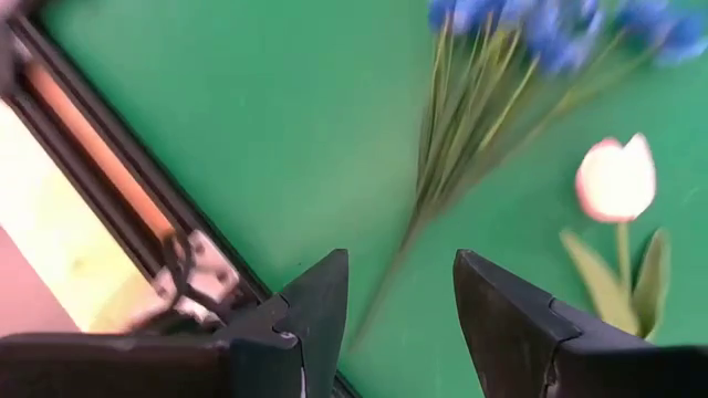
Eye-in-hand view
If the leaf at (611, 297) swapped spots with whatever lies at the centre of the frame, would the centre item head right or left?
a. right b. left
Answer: a.
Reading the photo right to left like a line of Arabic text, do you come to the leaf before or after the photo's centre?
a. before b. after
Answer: a.
